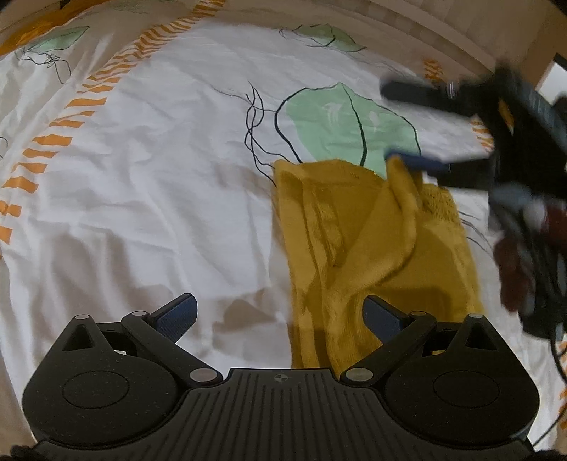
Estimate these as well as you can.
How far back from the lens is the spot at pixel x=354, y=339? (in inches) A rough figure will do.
Looks like 7 in.
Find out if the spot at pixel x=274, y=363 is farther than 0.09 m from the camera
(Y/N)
Y
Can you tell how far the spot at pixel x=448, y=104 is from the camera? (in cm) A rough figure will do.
It's 9 cm away.
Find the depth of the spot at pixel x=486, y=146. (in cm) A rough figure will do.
Roughly 48 cm from the viewpoint.
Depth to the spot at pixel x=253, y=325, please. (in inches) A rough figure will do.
Approximately 7 in.
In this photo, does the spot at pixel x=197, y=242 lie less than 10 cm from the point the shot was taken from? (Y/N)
N
